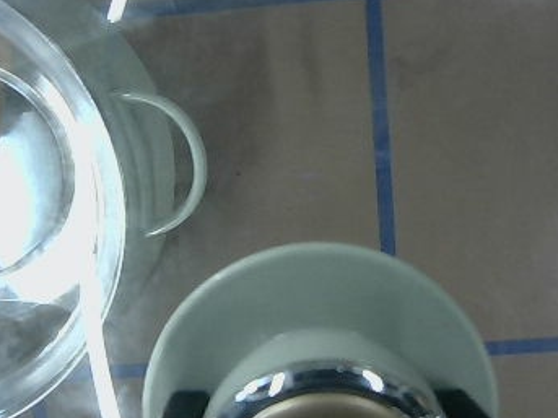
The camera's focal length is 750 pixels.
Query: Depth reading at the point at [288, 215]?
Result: Approximately 0.44 metres.
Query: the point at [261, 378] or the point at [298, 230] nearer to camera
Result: The point at [261, 378].
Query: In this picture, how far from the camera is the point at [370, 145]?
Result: Approximately 0.46 metres.
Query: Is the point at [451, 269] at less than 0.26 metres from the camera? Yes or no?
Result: No.
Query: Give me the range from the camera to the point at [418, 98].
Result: Approximately 0.44 metres.
